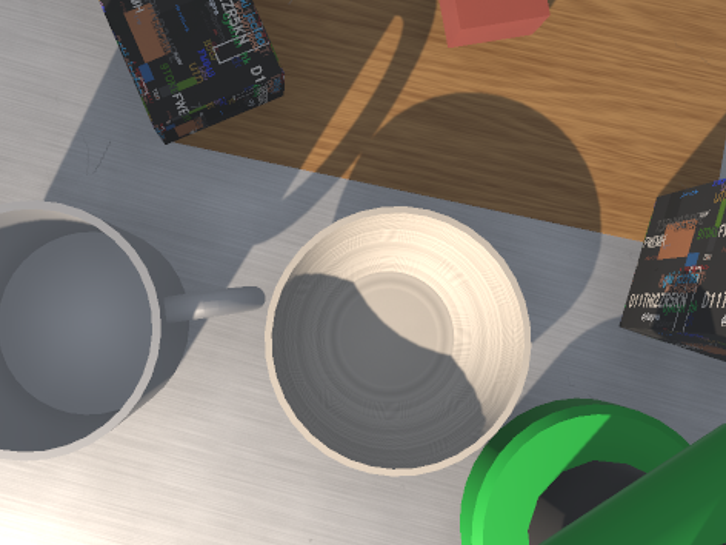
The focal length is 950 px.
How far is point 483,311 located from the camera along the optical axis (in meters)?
0.442

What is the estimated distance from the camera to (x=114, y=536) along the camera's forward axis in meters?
0.439

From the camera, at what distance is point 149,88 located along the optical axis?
0.402 m

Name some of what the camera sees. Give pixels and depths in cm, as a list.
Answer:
- mug [45, 328]: 43.5 cm
- bowl [397, 341]: 45.0 cm

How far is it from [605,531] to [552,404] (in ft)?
0.432

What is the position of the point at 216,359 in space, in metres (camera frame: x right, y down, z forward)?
(-0.069, 0.041, 0.446)

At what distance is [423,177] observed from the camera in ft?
1.498

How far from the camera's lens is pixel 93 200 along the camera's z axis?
17.42 inches

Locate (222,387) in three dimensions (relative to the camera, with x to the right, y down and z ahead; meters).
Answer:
(-0.066, 0.053, 0.446)

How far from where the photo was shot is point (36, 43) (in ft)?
1.451

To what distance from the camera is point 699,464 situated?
12.84 inches

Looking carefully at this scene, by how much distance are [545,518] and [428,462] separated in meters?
0.053

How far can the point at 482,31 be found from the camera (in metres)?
0.439
